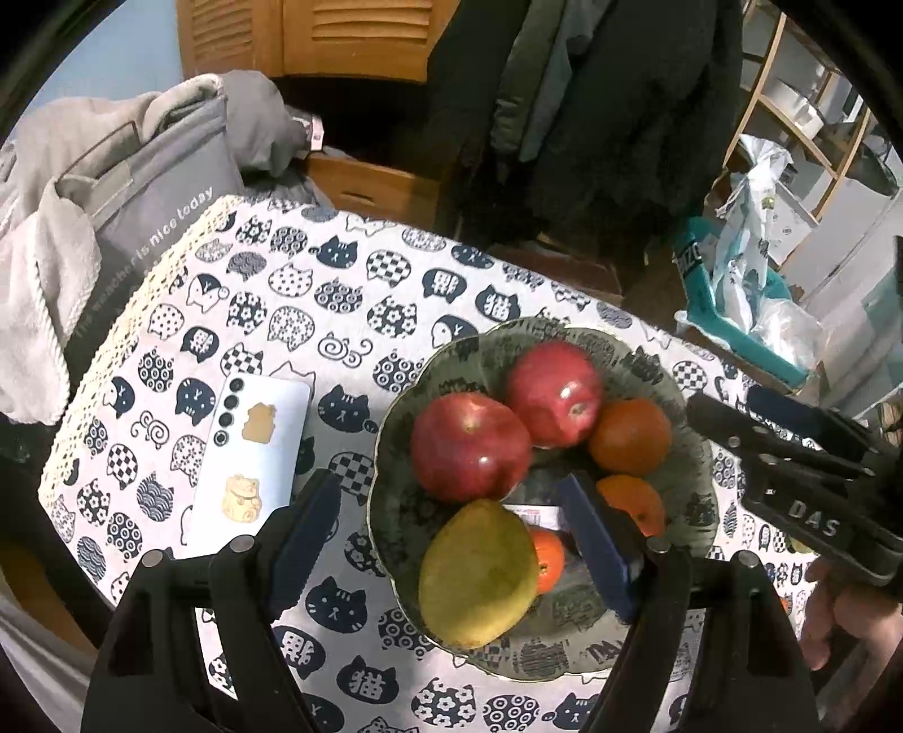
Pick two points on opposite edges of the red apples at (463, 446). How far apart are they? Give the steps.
Physical size ≈ 7.3 cm
Opposite edges: (410, 453), (531, 439)
Size in pixels = √((531 − 410)² + (453 − 439)²) = 122 px
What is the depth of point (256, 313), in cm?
26.6
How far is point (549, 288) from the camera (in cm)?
30.7
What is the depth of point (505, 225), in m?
0.71
